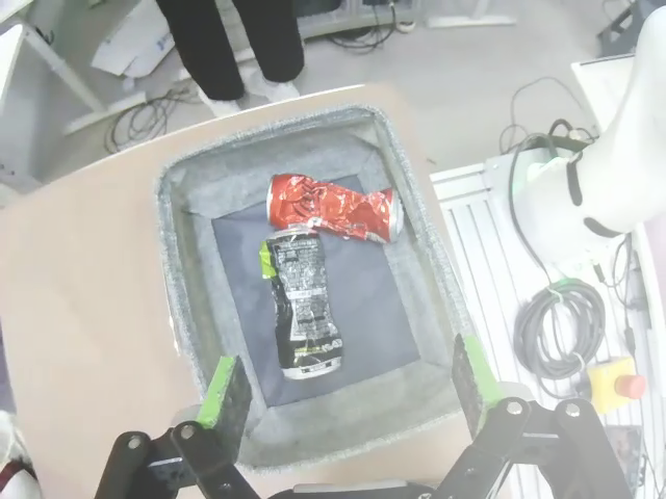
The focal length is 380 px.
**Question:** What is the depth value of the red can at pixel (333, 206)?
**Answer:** Roughly 353 mm from the viewpoint.

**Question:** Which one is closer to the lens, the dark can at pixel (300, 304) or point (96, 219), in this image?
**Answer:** The dark can at pixel (300, 304).

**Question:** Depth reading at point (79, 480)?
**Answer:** Somewhere near 335 mm.

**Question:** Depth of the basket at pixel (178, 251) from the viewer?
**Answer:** The basket at pixel (178, 251) sits about 319 mm away.

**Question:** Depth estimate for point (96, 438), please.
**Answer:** About 348 mm.

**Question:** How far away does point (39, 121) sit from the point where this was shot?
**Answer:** Roughly 1410 mm.

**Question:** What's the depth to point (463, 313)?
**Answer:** Around 291 mm.

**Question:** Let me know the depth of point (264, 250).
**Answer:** 340 mm from the camera.

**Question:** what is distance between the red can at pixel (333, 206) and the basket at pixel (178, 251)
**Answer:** They're about 149 mm apart.

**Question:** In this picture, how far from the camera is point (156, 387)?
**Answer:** It's roughly 362 mm from the lens.

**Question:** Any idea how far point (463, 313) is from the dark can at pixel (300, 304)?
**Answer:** Roughly 141 mm.

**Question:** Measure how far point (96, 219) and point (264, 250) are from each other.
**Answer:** It comes to 241 mm.

